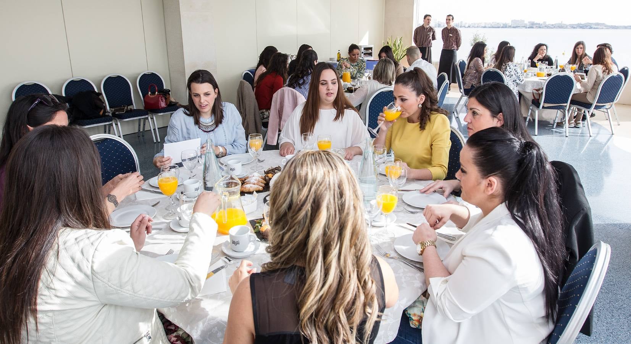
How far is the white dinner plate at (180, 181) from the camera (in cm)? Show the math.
Endpoints: (146, 182), (185, 179)
Physical size ≈ 21.0 cm
Apparent size = √((185 - 146)² + (182 - 179)²) = 39 px
Focal length ≈ 400 px
Distance = focal length · physical size / apparent size = 400 · 21.0 / 39 = 215.4 cm
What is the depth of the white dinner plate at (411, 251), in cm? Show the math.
Endpoints: (393, 243), (447, 254)
Physical size ≈ 20.3 cm
Apparent size = √((447 - 393)² + (254 - 243)²) = 55 px
Distance = focal length · physical size / apparent size = 400 · 20.3 / 55 = 147.6 cm
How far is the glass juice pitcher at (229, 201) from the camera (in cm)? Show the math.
Endpoints: (218, 180), (228, 234)
Physical size ≈ 21.1 cm
Apparent size = √((228 - 218)² + (234 - 180)²) = 55 px
Distance = focal length · physical size / apparent size = 400 · 21.1 / 55 = 153.5 cm
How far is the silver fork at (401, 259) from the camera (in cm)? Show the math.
Endpoints: (374, 247), (423, 271)
Physical size ≈ 19.9 cm
Apparent size = √((423 - 374)² + (271 - 247)²) = 55 px
Distance = focal length · physical size / apparent size = 400 · 19.9 / 55 = 144.7 cm
